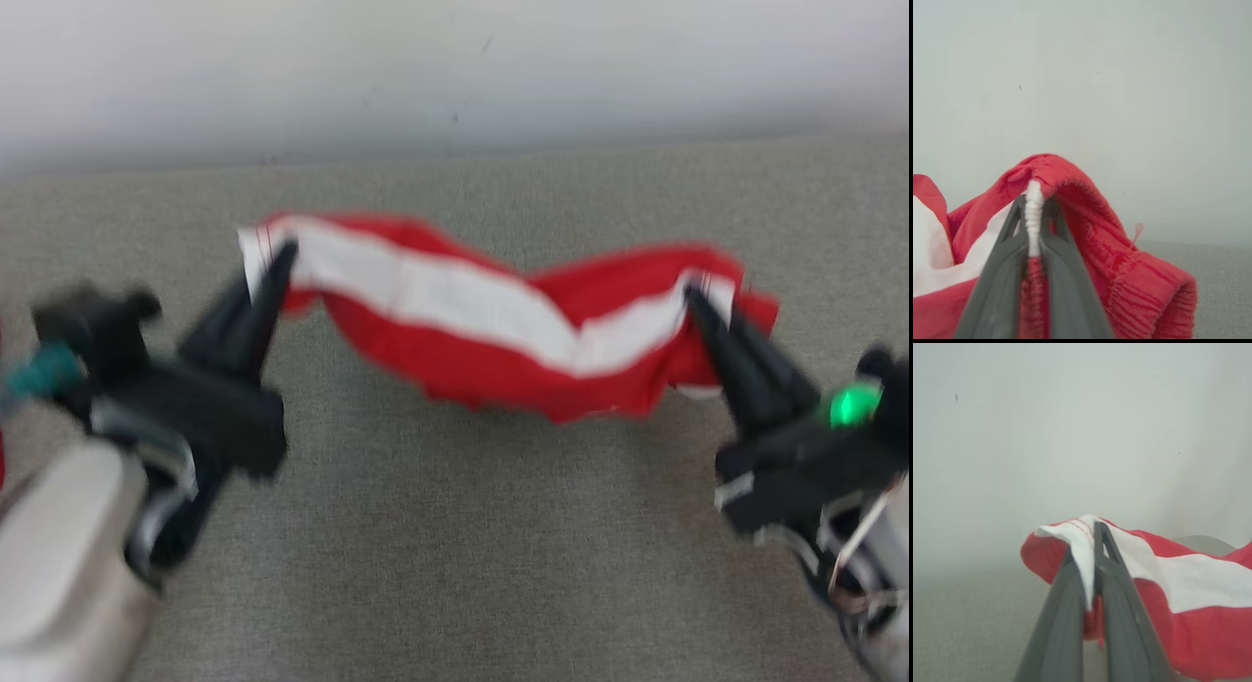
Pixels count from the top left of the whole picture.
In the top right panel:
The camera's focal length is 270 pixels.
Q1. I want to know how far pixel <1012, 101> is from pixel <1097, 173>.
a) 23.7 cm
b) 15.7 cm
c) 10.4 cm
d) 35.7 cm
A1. a

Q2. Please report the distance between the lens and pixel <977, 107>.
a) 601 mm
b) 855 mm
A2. a

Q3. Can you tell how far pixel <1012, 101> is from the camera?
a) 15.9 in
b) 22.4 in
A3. b

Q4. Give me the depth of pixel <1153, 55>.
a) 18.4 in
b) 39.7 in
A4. a

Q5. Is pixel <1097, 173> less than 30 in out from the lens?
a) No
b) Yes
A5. b

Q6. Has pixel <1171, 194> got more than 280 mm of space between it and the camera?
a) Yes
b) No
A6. a

